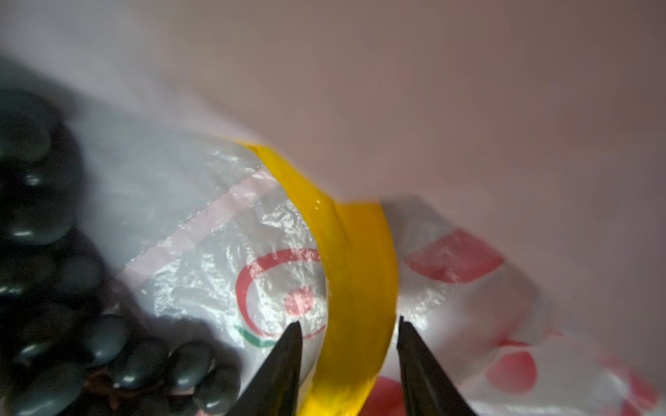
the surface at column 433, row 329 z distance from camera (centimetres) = 11.9
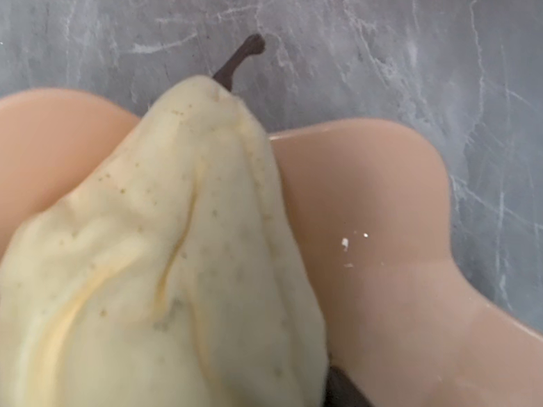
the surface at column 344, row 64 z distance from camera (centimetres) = 20.8
